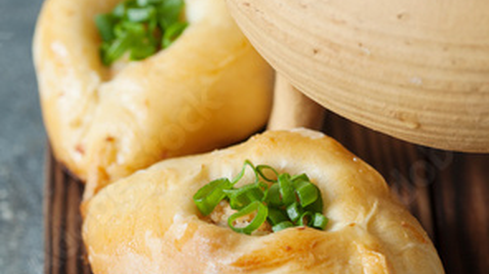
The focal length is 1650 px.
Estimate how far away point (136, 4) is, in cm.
49.5
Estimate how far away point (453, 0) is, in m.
0.38
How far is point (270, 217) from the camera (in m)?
0.42
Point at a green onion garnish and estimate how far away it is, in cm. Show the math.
Location: (266, 200)
Edges: (195, 193), (321, 205)
Apparent size = √((321 − 195)² + (205 − 193)²) = 127 px
Real size ≈ 3.2 cm
Depth = focal length × real size / apparent size = 1650 × 3.2 / 127 = 41.6 cm
